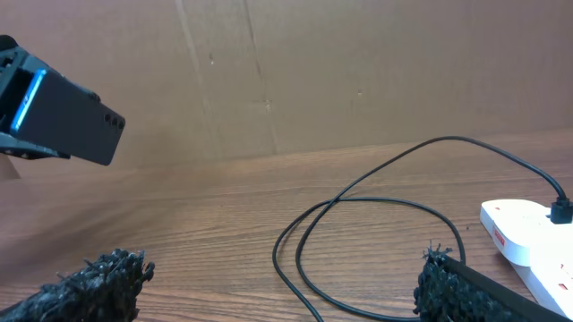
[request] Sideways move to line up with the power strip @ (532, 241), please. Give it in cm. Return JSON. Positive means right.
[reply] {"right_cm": 22.0}
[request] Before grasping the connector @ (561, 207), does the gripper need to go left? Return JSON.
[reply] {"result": false}
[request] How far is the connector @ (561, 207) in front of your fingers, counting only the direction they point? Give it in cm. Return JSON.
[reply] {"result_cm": 14.0}
